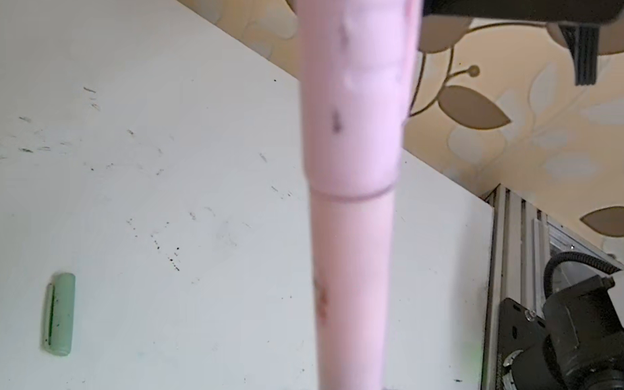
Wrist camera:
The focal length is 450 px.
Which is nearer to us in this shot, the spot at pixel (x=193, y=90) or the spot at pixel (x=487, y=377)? The nearer to the camera, of the spot at pixel (x=193, y=90) and the spot at pixel (x=487, y=377), is the spot at pixel (x=487, y=377).
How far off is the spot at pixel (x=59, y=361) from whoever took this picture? The image puts the spot at pixel (x=59, y=361) at a depth of 13.5 inches.
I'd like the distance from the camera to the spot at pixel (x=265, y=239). From the lens, the spot at pixel (x=265, y=239) is about 18.4 inches away.
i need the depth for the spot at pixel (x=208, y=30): The depth at the spot at pixel (x=208, y=30) is 25.3 inches.
